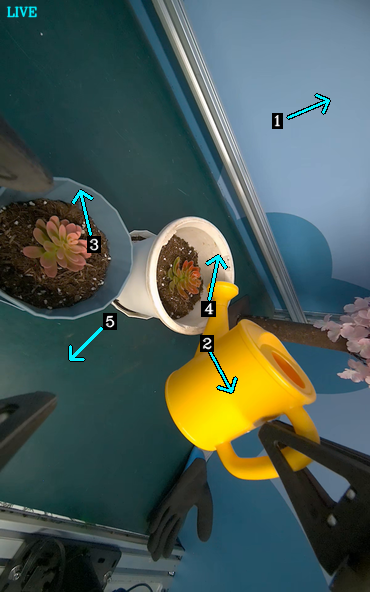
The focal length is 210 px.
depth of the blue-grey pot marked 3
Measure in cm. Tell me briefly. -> It's roughly 22 cm from the lens.
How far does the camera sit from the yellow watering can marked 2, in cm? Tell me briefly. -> Its depth is about 20 cm.
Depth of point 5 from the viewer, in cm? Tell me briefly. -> That's 33 cm.
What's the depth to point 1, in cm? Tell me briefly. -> Looks like 35 cm.
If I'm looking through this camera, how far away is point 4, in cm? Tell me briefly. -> About 34 cm.
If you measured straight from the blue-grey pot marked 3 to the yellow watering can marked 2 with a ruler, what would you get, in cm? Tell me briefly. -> Around 24 cm, point to point.
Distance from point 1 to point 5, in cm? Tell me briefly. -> The distance is about 59 cm.
